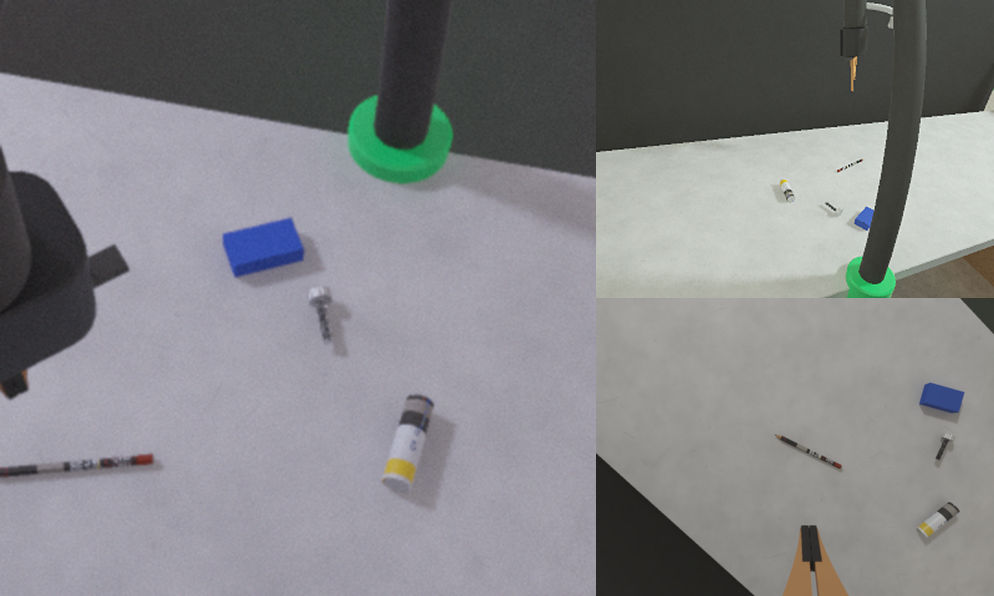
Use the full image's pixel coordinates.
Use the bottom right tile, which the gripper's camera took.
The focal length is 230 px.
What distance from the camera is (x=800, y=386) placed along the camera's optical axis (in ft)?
1.252

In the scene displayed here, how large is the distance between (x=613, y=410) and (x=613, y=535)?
0.224 m

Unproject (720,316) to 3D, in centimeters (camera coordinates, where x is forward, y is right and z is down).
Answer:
(37.3, -11.9, -21.0)

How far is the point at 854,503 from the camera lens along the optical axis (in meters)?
0.394

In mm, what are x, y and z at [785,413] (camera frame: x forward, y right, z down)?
(383, -15, -55)

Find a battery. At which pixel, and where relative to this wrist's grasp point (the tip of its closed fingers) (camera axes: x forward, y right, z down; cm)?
(938, 519), offset (20.8, 22.4, 5.8)

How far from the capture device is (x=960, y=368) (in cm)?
38.8

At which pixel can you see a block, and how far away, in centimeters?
[941, 398], 37.2 centimeters

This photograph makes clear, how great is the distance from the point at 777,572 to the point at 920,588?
0.820ft

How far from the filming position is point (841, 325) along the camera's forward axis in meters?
0.379

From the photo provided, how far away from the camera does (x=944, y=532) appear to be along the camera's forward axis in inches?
15.80

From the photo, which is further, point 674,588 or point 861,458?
point 674,588

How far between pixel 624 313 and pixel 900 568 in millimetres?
620

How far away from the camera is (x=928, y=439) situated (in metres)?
0.392

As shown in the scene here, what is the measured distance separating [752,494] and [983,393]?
1.390 feet

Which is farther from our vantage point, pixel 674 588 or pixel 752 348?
pixel 674 588

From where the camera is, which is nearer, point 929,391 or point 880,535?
point 929,391

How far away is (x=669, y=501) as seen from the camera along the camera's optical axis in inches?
15.15

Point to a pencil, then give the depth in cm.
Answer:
(809, 451), 38.0 cm

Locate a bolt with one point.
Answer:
[944,444]

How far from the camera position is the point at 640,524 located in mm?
483
